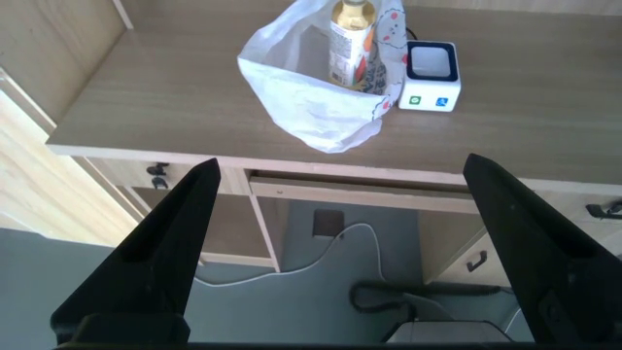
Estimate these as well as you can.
**Question:** Trimming the image upward from its lower edge, which of the bottle @ (353,20) or the white barcode scanner is the first to be trimmed off?
**Answer:** the white barcode scanner

**Question:** Pushing the white barcode scanner leftward: does that bring it nearer the image centre?
**Answer:** yes

